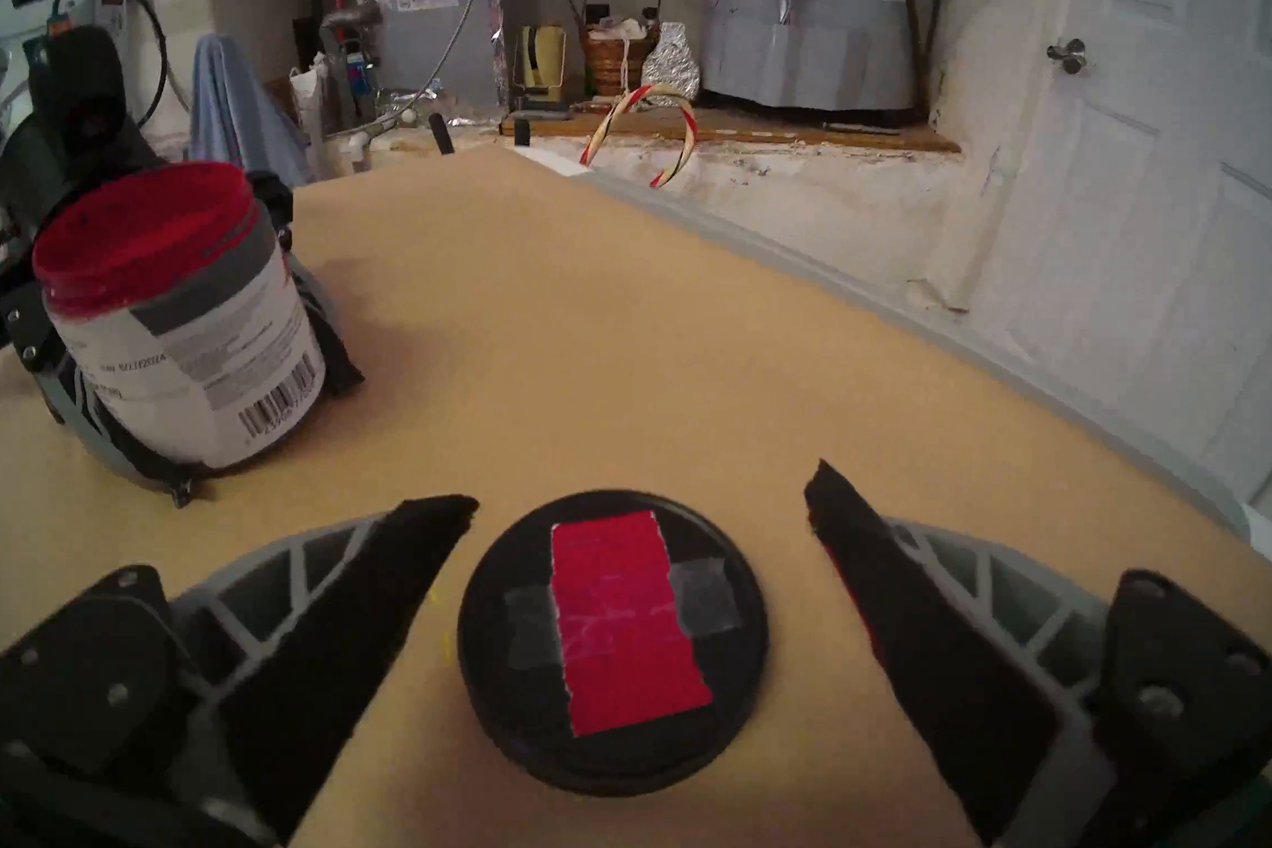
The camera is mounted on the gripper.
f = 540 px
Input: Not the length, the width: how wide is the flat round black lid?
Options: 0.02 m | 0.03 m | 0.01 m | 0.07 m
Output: 0.07 m
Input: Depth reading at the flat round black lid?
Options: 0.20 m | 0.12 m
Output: 0.12 m
